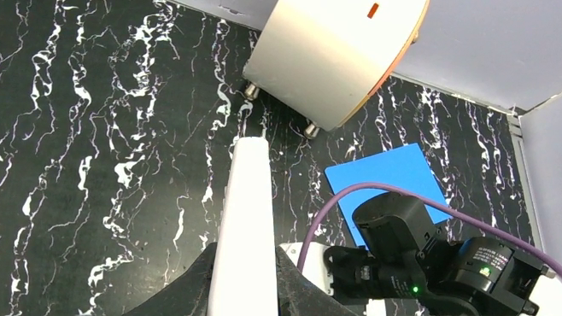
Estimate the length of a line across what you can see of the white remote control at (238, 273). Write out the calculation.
Physical size ≈ 1.7 cm
Edge pixels: (212, 273), (276, 273)
Size in the image = 276 - 212 = 64 px
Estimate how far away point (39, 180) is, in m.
0.488
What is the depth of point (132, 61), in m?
0.592
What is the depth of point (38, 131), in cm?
50.8
